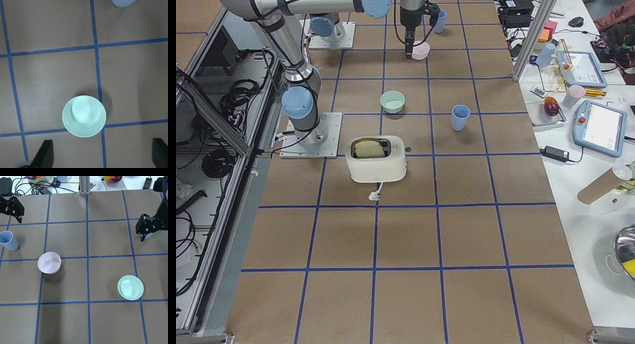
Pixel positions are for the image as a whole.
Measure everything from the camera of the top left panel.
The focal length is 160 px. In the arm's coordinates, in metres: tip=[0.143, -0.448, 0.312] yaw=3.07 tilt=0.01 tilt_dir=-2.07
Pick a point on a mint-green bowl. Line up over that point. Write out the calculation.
Mint-green bowl: at (84, 115)
Where the gripper would land: (93, 92)
Error right in the image ~ -0.030 m
Error up in the image ~ -0.069 m
Image right, in the arm's axes = (cos(yaw), sin(yaw)) = (cos(3.07), sin(3.07)) = (-0.997, 0.072)
Image up, in the arm's axes = (-sin(yaw), cos(yaw)) = (-0.072, -0.997)
Move = error right * image right + error up * image up = -0.030 * (-0.997, 0.072) + (-0.069) * (-0.072, -0.997) = (0.035, 0.067) m
Target = tip + move = (0.143, -0.448) + (0.035, 0.067) = (0.178, -0.381) m
Distance to move = sqrt(0.035**2 + 0.067**2) = 0.076 m
Lined up before moving (within 0.02 m)? 0.076 >= 0.02, so no
